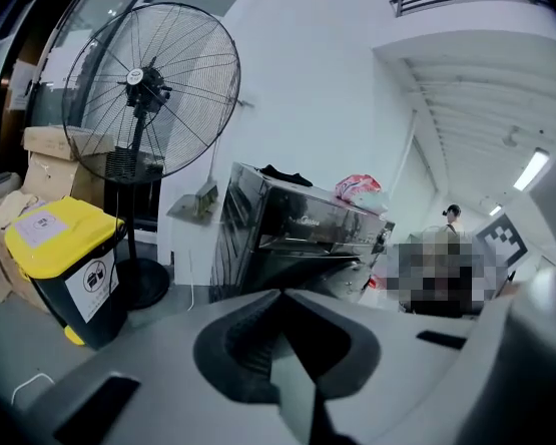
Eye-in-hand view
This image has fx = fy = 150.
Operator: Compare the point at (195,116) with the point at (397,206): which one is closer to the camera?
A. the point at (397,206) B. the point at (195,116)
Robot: B. the point at (195,116)
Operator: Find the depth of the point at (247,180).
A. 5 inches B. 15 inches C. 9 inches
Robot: B. 15 inches
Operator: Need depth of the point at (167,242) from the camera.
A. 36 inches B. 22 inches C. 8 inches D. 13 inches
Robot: A. 36 inches
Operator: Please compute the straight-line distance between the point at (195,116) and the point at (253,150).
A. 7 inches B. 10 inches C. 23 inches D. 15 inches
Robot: D. 15 inches
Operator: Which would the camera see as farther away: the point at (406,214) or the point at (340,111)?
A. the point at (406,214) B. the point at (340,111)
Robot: A. the point at (406,214)
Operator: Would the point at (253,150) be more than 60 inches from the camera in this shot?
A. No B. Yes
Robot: A. No
